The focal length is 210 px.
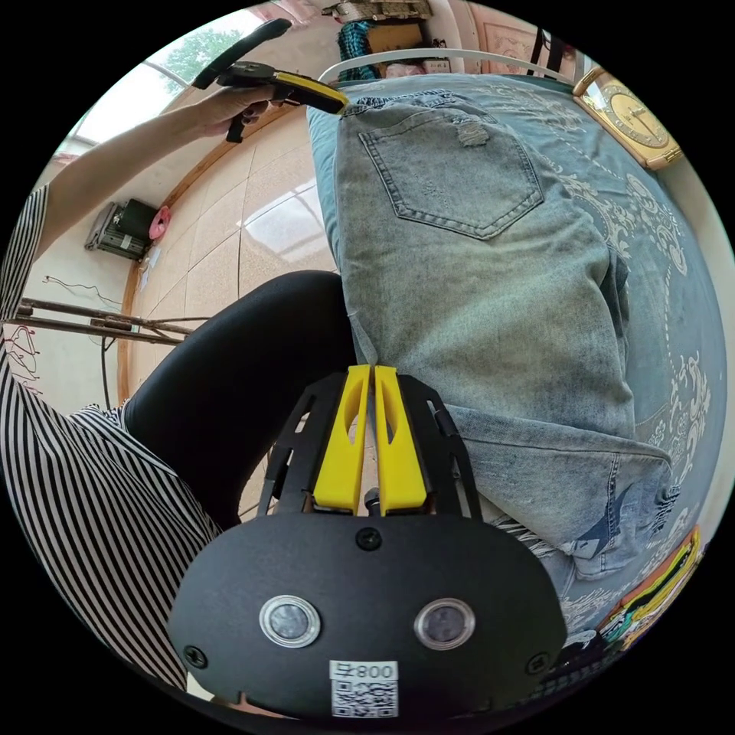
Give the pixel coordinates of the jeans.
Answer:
[474,290]

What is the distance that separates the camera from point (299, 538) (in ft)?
0.140

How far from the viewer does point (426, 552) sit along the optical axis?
41 mm

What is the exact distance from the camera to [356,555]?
0.133ft
